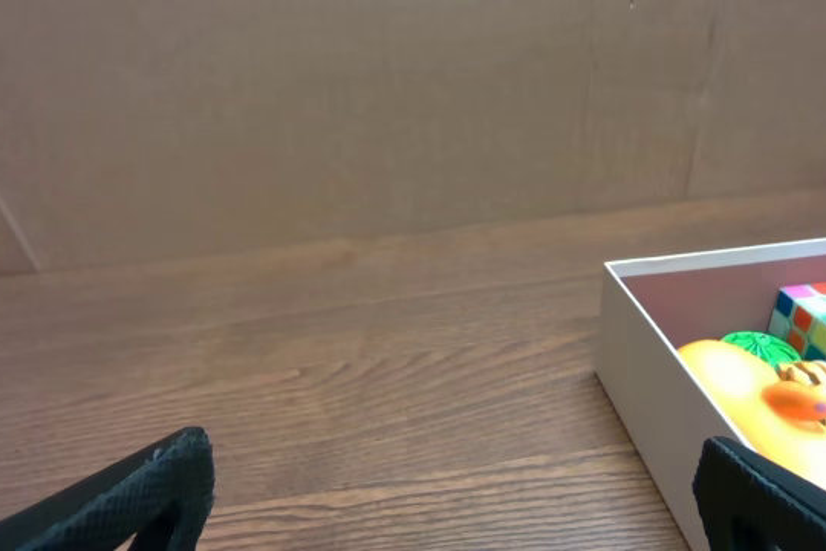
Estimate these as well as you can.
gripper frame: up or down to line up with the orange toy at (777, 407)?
down
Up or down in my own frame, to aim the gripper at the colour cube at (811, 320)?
down
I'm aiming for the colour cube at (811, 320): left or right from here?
right
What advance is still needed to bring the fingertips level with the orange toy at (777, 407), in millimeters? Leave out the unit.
117
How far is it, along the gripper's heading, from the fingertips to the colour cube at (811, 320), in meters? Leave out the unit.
0.206
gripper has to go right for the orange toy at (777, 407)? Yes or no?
yes
